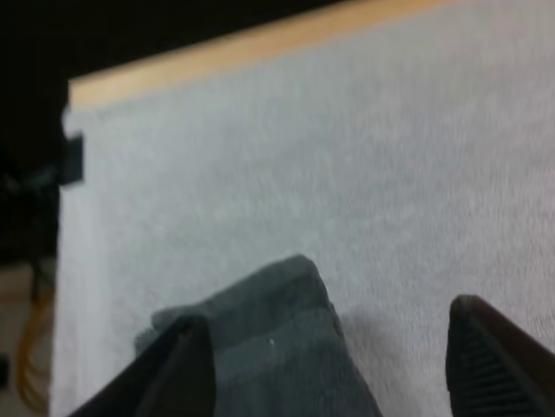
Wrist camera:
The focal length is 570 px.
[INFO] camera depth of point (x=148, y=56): 0.700 m
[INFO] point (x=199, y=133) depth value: 0.604 m
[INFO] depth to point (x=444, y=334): 0.423 m
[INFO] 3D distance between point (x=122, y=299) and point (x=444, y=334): 0.275 m
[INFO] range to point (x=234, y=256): 0.507 m
